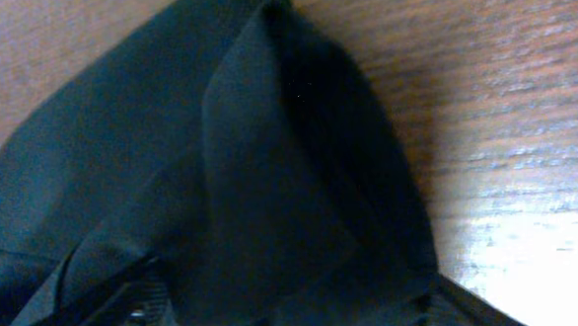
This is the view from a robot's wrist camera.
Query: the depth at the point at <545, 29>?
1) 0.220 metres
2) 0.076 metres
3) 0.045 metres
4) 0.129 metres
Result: 2
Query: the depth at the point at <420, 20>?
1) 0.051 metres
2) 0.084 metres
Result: 2
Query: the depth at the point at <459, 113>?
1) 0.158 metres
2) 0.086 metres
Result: 2
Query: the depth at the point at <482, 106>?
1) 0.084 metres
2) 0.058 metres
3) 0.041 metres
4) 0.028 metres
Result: 1
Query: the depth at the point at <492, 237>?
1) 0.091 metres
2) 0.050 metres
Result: 1
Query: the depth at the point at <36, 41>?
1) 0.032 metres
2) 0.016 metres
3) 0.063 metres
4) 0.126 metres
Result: 4
